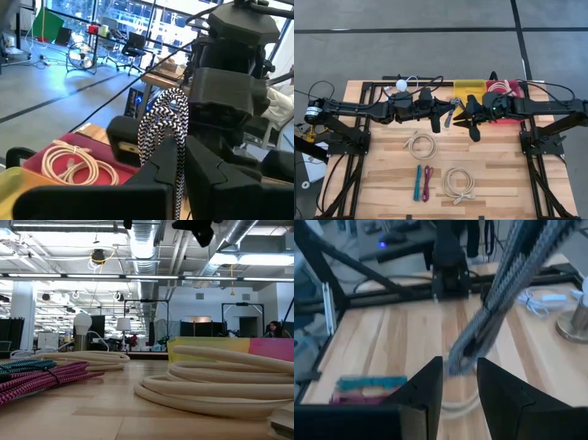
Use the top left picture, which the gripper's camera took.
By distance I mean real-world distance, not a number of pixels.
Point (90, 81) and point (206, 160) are 3.93 m apart.
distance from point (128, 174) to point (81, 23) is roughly 4.87 m
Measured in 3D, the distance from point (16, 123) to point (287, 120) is 2.77 m.
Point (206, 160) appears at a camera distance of 0.07 m.
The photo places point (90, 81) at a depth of 3.81 m.
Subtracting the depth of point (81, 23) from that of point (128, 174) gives -4.10 m.
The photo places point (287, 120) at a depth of 1.83 m.
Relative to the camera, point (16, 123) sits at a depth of 2.18 m.
